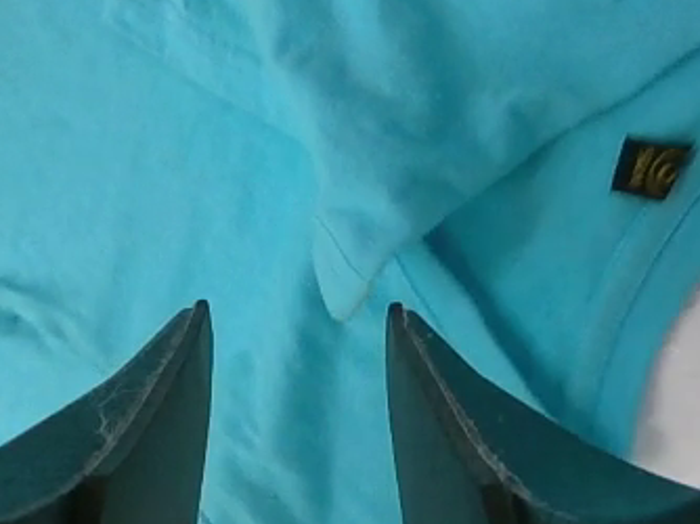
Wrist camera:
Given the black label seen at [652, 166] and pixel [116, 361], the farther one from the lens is pixel [116, 361].
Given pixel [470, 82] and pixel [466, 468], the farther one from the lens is pixel [470, 82].
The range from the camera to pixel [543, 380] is 9.8 inches.
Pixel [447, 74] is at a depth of 9.2 inches.
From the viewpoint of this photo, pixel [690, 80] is 8.6 inches away.
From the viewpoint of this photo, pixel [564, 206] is 9.3 inches away.
